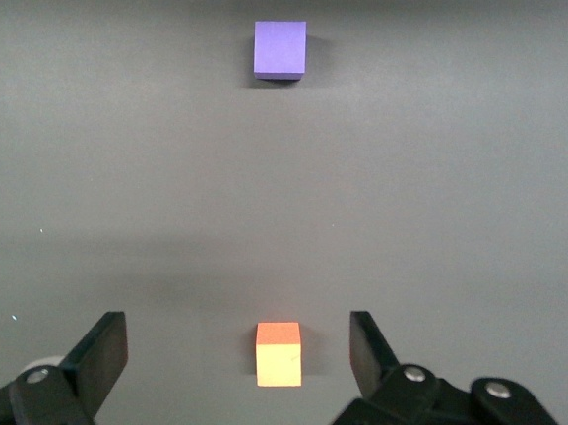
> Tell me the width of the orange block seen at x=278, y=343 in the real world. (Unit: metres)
approx. 0.06 metres
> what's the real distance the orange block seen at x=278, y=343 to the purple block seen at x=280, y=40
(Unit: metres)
approx. 0.39 metres
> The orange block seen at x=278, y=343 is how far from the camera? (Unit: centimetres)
approx. 51 centimetres
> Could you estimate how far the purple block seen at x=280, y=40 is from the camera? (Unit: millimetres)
approx. 453 millimetres
